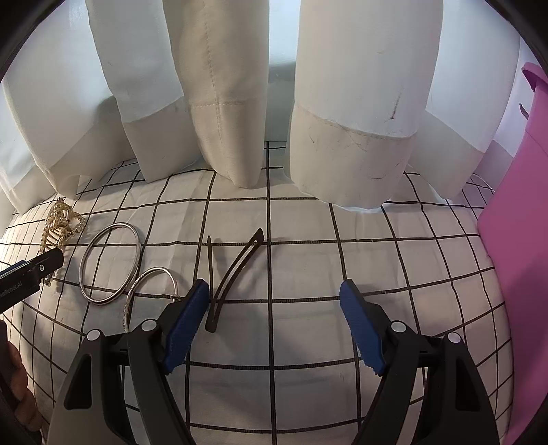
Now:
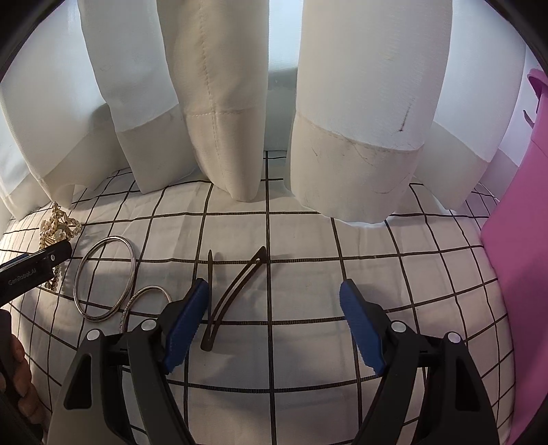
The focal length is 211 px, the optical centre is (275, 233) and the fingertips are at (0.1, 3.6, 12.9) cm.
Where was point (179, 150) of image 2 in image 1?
[183, 140]
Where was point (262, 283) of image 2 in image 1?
[263, 263]
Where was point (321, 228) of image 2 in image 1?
[319, 212]
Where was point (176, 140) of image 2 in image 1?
[180, 130]
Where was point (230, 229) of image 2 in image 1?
[233, 214]
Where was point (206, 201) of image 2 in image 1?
[209, 189]
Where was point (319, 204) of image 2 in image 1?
[317, 190]
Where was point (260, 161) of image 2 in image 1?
[261, 150]
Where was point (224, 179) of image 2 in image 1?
[226, 167]
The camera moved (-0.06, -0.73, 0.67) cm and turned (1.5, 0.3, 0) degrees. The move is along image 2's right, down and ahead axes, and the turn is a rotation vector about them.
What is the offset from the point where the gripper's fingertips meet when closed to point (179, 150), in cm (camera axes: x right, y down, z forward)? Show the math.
In image 1: (183, 140)
Lens distortion: too large to triangulate
Depth by eye ≈ 15.2 cm
Right of the camera ≈ -7.9 cm
Down from the camera ≈ -6.8 cm
Offset = (right, down, depth) - fingertips = (-7.9, -6.8, 15.2) - (0.1, 3.6, 12.9) = (-8.0, -10.4, 2.3) cm
Between the fingers? no
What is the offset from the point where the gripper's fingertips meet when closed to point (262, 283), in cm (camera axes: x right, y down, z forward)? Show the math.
In image 1: (263, 263)
Lens distortion: small
With the camera's turn undone = (263, 263) rotated by (-1.5, -0.3, 0) degrees = (262, 269)
Disparity in y = 269 - 283 = -14 px
Pixels from centre = 269 - 233 = 36 px
Depth = (focal length · move down - pixels from centre · move ahead) / disparity = (211 · (-0.73) - 36 · 0.67) / (-14) = (-154.03 - 24.12) / (-14) = -178.15 / (-14) = 12.7 cm
Right of the camera = (x - centre x) · depth / focal length = (262 - 275) · 12.7 / 211 = -0.8 cm
Down from the camera = (y - centre y) · depth / focal length = (283 - 233) · 12.7 / 211 = 3.0 cm
Offset = (right, down, depth) - fingertips = (-0.8, 3.0, 12.7) - (0.1, 3.6, 12.9) = (-0.9, -0.6, -0.2) cm
Between the fingers? yes
